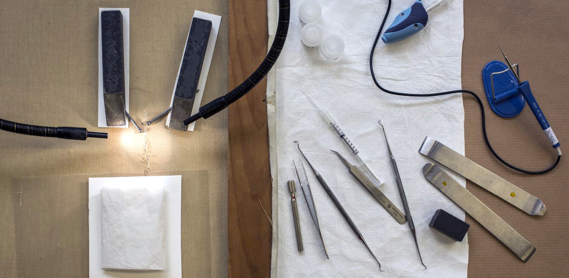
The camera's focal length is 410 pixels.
Range to the metal tool with yellow sticker at (482, 176) in cm?
It's roughly 45.9 centimeters from the lens.

Check: the curved dental probe at (338, 205) nearer than 100 centimeters to camera?
Yes.

If I'm looking through this camera, how far away is the plastic syringe at (344, 138) in cm?
That's 46.1 centimeters.

For this image, is the spot at pixel (538, 117) less than 66 centimeters away from the camera?
Yes.

please estimate depth for the metal dental pick at (402, 195)
(in cm)
It's about 45.5 centimeters away.

How far is the plastic syringe at (344, 138) located from the metal tool with yellow sticker at (482, 176) in cm?
approx 15.9 centimeters

Say the depth of the blue handled soldering tool at (532, 104). (in cm)
The camera is 45.7 centimeters from the blue handled soldering tool at (532, 104).

